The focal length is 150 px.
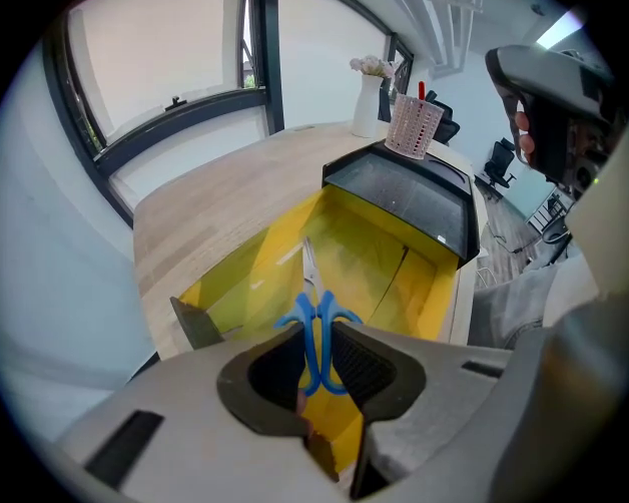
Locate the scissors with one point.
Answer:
[318,305]

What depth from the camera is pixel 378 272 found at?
0.585 ft

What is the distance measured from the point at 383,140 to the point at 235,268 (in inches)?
13.67

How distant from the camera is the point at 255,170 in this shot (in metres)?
0.329

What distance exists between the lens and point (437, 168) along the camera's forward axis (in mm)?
209

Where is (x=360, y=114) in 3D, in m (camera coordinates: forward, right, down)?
(0.446, 0.173, -0.520)

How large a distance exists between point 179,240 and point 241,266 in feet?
0.527

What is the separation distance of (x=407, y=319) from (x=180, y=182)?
22.77 inches

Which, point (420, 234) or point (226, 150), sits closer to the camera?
point (420, 234)

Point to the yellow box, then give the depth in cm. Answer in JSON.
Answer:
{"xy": [395, 266], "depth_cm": 18.2}

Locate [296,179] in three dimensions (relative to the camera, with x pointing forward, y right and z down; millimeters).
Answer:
(300, -37, -151)

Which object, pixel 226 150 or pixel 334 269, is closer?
pixel 334 269

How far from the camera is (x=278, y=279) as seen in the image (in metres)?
0.173

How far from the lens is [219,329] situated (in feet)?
0.456

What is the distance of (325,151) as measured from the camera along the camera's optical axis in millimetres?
395

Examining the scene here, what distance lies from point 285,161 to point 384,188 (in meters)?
0.277

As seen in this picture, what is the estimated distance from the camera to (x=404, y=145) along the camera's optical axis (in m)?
0.209

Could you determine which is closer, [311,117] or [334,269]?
[334,269]

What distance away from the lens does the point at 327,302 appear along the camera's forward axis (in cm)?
13.1
